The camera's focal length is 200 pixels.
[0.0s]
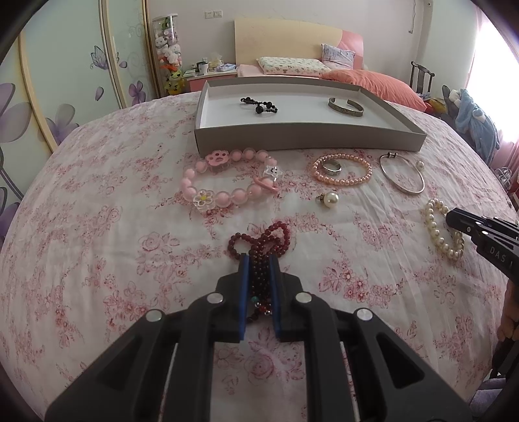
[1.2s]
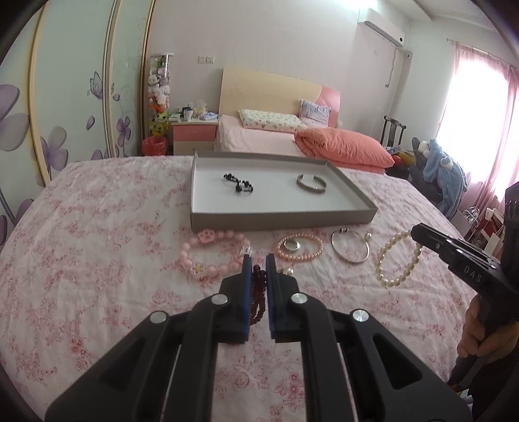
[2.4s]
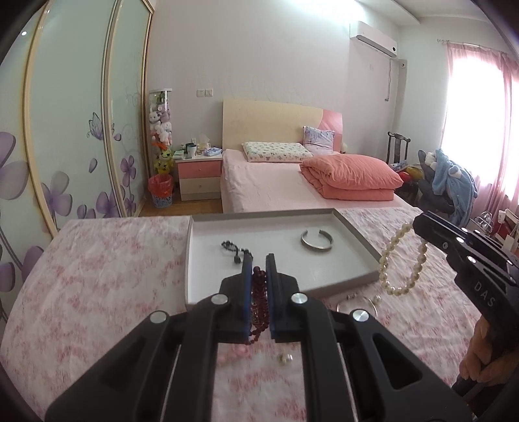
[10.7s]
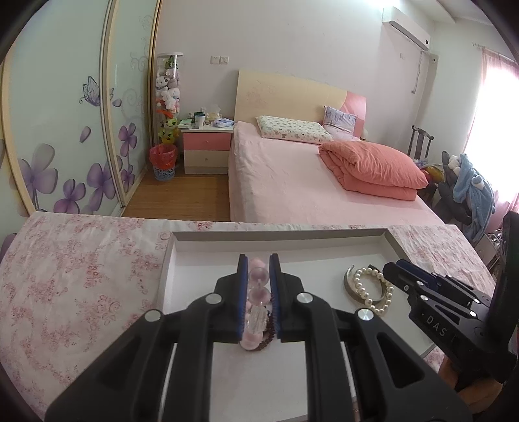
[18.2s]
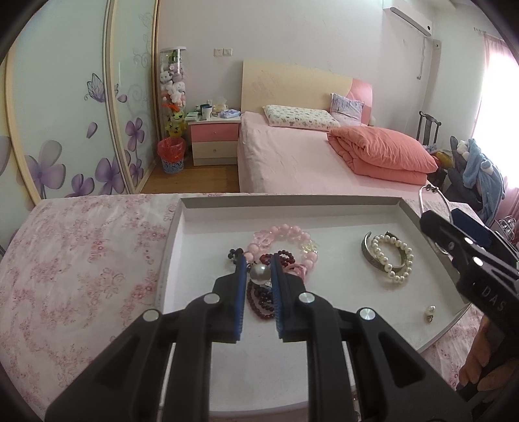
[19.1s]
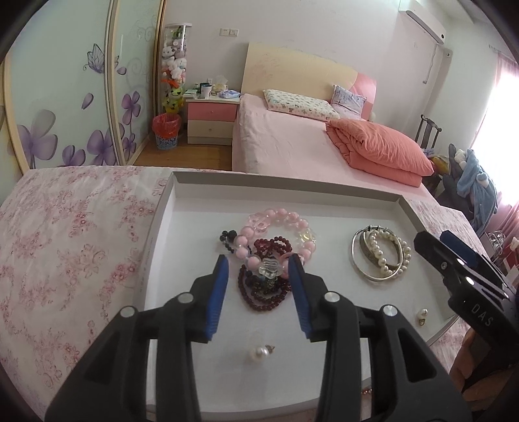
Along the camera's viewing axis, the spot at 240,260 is 7 inches out.
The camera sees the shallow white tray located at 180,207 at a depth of 8 inches.
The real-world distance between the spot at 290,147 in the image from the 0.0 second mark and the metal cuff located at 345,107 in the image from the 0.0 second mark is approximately 8 inches.
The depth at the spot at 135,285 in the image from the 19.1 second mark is 4 inches.
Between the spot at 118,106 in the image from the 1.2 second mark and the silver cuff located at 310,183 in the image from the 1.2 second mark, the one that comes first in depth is the silver cuff located at 310,183 in the image from the 1.2 second mark.
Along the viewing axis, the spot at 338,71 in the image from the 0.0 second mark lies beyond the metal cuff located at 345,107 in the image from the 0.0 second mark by 29 inches.
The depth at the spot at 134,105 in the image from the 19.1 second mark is 47 inches.
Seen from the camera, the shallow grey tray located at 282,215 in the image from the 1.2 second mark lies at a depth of 11 inches.
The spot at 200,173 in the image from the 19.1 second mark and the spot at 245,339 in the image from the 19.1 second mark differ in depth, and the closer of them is the spot at 245,339 in the image from the 19.1 second mark.
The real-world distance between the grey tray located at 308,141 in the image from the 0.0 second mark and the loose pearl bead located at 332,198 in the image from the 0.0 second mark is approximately 3 inches.
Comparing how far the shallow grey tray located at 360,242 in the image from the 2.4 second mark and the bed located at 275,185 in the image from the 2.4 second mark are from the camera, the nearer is the shallow grey tray.
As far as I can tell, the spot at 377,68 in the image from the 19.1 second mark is 60 inches from the camera.
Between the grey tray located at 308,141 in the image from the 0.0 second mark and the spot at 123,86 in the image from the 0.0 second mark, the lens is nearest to the grey tray located at 308,141 in the image from the 0.0 second mark.
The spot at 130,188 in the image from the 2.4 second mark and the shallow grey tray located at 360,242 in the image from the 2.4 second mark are 72 inches apart.
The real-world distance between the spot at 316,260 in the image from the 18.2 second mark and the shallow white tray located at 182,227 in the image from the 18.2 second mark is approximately 6 inches.
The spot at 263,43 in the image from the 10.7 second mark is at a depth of 55 inches.
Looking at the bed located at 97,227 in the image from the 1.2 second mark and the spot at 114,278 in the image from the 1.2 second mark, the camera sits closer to the spot at 114,278 in the image from the 1.2 second mark.
